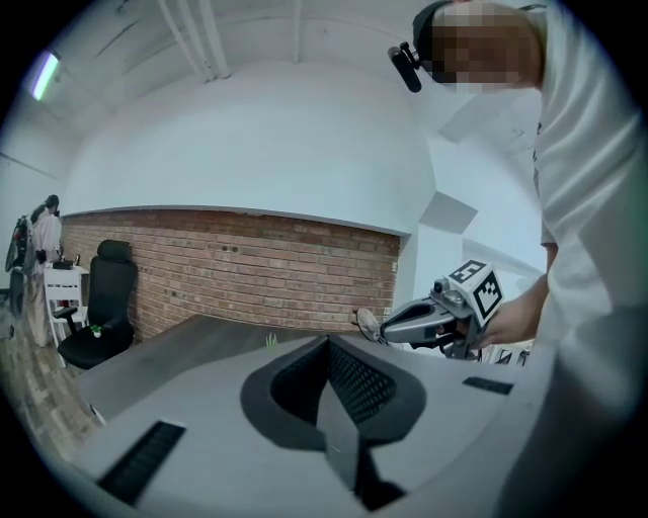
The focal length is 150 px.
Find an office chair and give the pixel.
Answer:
(96, 308)

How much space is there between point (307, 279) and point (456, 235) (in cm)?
105.8

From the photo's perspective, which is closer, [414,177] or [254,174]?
[254,174]

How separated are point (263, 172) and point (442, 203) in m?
1.045

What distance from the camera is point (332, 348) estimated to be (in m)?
0.100

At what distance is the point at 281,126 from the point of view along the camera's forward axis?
796 millimetres

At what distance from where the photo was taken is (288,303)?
911 mm

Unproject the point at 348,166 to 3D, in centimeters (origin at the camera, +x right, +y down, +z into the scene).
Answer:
(14.9, -57.1, 83.9)

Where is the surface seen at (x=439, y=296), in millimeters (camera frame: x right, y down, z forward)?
(192, 62, 214)

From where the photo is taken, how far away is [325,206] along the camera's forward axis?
81.4cm

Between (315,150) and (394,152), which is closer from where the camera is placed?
(315,150)

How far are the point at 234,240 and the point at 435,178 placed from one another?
4.084 feet

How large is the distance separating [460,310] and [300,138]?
111.2cm

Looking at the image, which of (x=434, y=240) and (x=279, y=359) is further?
(x=434, y=240)

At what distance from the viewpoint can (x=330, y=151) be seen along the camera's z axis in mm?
828

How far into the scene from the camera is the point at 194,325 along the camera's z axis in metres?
0.669

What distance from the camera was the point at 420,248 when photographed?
81.7 centimetres

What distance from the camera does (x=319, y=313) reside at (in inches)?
36.70
